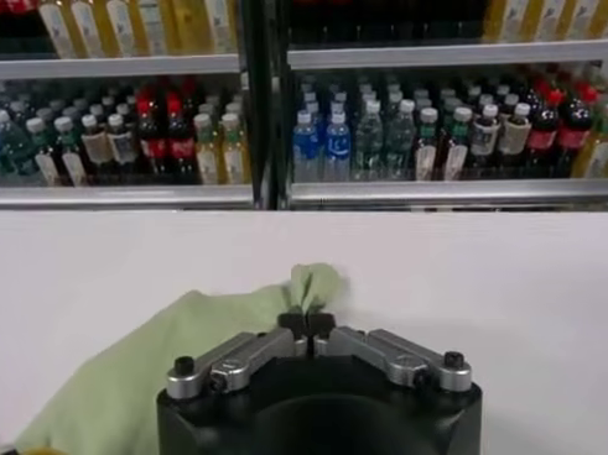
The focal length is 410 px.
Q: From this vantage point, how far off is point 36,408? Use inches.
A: 7.3 inches
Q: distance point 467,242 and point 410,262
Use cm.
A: 4.5 centimetres
